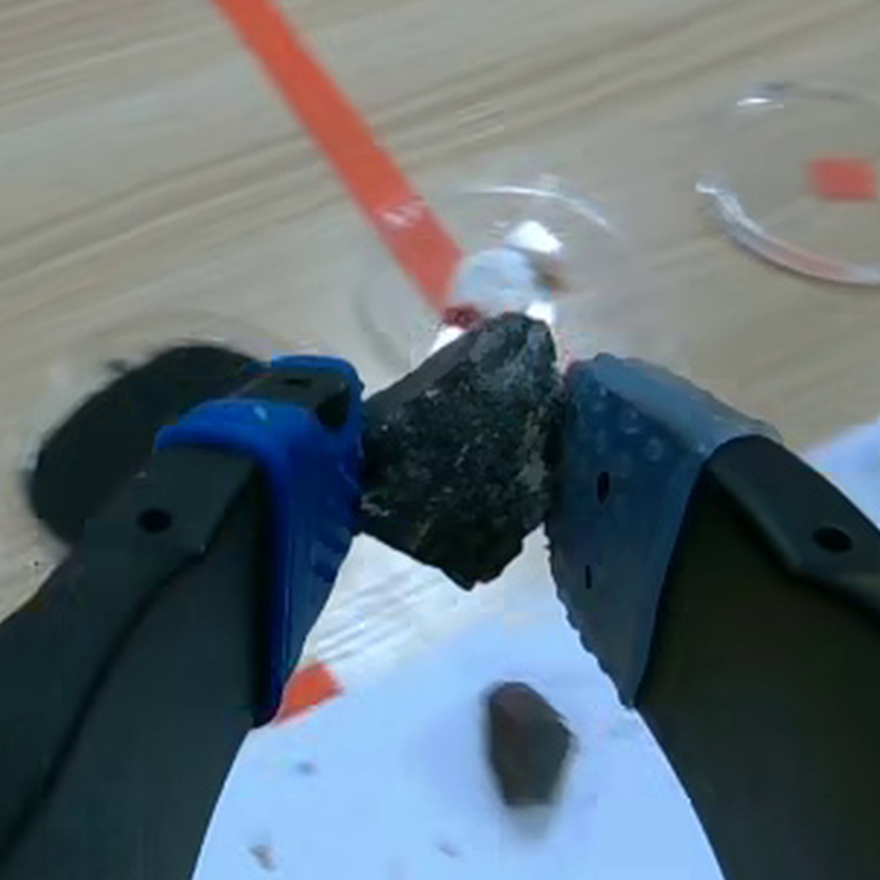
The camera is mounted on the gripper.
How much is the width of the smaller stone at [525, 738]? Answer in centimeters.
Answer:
2.0 cm
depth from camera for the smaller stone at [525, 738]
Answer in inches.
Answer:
10.2 in
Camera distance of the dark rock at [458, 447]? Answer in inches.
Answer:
5.8 in
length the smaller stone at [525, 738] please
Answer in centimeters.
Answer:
2.9 cm
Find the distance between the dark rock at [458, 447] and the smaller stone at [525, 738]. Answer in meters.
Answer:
0.134 m
